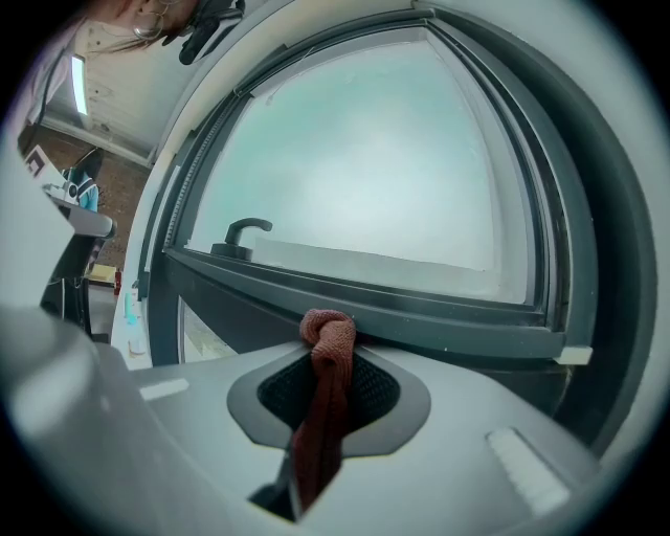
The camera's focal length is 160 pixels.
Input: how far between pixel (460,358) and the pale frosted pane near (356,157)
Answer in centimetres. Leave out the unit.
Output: 25.8
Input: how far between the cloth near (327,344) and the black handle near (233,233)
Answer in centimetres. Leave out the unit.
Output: 25.5
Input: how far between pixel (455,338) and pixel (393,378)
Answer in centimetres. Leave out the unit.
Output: 3.9
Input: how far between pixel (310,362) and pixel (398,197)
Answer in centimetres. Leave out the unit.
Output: 19.2
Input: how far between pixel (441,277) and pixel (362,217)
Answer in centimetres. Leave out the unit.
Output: 11.6
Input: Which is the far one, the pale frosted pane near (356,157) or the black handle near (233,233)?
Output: black handle
